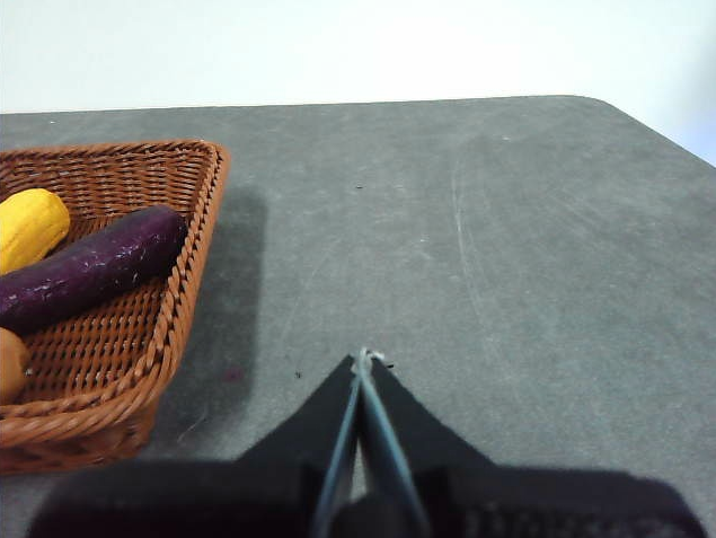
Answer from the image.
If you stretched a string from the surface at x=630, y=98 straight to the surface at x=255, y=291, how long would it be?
roughly 65.0cm
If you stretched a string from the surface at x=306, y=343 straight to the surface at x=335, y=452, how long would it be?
roughly 23.1cm
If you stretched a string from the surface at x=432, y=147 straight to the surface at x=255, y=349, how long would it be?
roughly 35.5cm
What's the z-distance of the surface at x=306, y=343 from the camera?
The surface at x=306, y=343 sits about 31.1cm away.
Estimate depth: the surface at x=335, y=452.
The depth is 8.2cm.
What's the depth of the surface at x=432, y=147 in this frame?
About 57.2cm from the camera.
